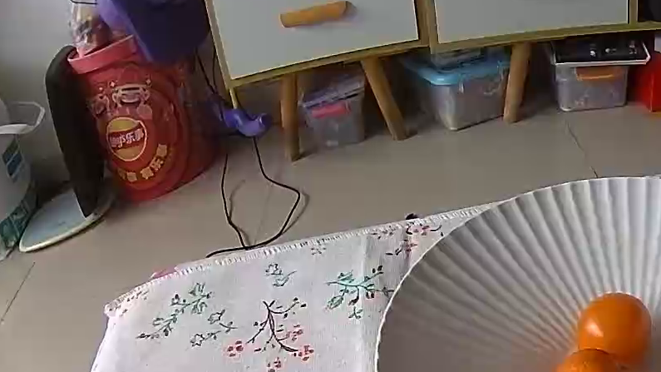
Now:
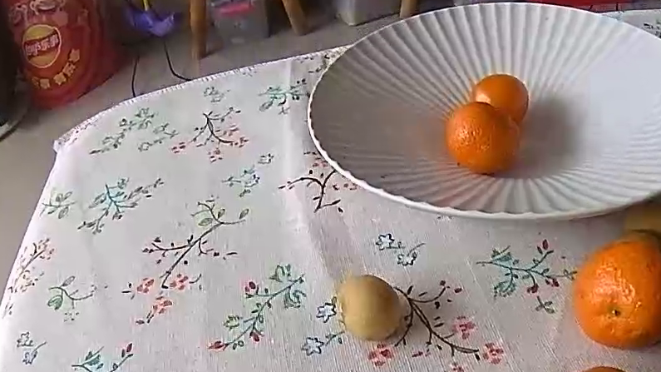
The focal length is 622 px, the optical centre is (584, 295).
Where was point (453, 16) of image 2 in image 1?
[558, 198]
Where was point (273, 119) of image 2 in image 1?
[343, 324]
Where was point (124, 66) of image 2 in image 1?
[215, 162]
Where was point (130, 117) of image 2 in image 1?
[184, 294]
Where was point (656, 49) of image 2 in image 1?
out of view
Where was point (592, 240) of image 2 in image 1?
out of view
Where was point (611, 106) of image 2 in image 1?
out of view
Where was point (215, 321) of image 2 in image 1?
out of view
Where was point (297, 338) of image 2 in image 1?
out of view
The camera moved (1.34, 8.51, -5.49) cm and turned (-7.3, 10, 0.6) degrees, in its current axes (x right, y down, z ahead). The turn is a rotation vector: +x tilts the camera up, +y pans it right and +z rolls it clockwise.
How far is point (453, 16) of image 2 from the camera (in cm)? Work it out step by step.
In image 1: (558, 198)
Lens distortion: too large to triangulate
Depth ≈ 35.4 cm
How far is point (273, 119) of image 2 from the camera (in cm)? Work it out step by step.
In image 1: (343, 324)
Lens distortion: too large to triangulate
Depth ≈ 32.8 cm
